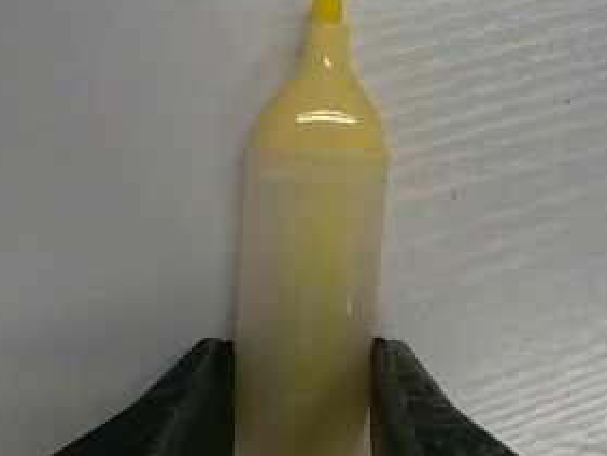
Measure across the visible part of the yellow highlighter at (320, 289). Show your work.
Physical size: about 2.3 cm
Opposite edges: (240, 284), (375, 293)
Size in the image = sqrt((375 - 240)^2 + (293 - 284)^2) = 135 px
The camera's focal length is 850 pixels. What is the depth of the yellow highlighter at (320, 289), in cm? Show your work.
Depth = focal length * physical size / size in the image = 850 * 2.3 / 135 = 14.5 cm
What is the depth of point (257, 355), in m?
0.144
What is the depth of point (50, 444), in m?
0.152
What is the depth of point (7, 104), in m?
0.142
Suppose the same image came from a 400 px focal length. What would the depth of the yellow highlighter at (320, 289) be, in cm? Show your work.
Depth = focal length * physical size / size in the image = 400 * 2.3 / 135 = 6.8 cm
